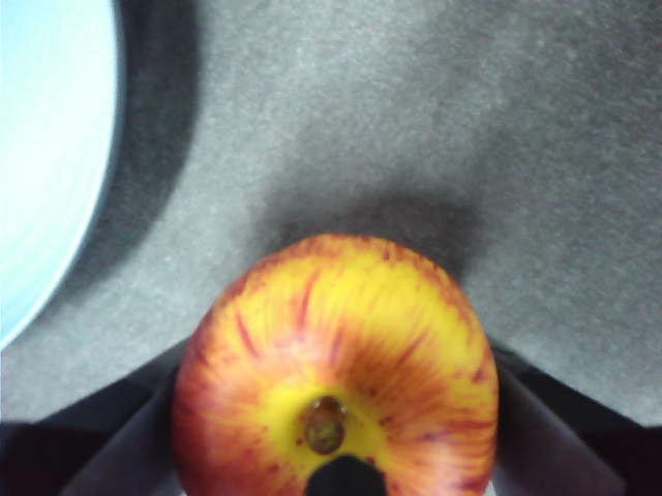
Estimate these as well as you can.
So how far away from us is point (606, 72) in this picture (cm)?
13.0 centimetres.

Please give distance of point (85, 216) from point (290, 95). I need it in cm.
6.3 centimetres.

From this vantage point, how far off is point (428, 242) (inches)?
5.5 inches.

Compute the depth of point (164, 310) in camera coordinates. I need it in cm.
14.7 centimetres.

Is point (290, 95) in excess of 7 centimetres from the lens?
Yes.

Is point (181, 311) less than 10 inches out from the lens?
Yes.

